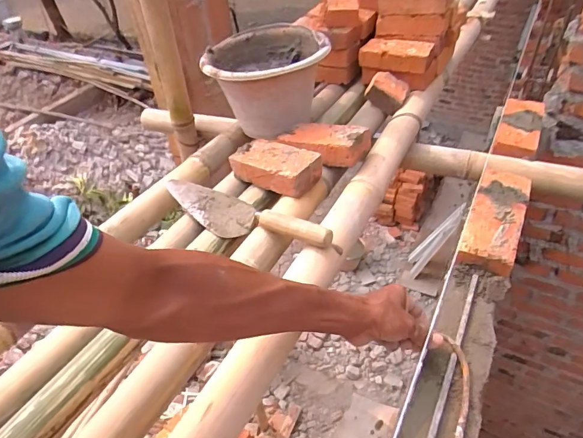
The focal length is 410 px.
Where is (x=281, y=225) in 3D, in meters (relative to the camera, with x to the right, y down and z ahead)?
(-0.014, 0.010, 0.603)

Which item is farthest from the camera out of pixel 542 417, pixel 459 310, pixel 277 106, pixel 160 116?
pixel 542 417

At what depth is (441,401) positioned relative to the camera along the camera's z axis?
19.19 inches

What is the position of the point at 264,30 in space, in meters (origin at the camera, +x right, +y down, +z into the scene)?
(-0.059, -0.414, 0.918)

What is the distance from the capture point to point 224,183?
30.87 inches

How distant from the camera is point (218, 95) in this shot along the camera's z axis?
1437mm

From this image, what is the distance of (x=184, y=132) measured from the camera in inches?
42.54

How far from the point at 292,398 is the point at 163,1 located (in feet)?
7.297

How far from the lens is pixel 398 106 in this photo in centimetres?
91.3

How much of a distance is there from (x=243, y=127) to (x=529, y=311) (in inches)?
45.59

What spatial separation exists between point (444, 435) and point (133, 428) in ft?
1.143

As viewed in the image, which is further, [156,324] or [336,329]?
[336,329]

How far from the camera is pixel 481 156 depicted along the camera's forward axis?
2.705 feet

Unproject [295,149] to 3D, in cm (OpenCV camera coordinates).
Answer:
(0.6, -12.2, 72.9)

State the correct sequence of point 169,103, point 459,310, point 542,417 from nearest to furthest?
point 459,310
point 169,103
point 542,417

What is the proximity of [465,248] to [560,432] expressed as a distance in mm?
1598

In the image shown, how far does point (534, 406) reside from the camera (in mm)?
1684

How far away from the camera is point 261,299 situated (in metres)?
0.395

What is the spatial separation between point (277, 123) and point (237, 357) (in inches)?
19.76

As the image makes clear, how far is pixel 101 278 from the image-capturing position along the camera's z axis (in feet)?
0.836

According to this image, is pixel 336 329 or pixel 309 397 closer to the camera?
pixel 336 329

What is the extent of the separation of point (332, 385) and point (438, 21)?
84.83 inches
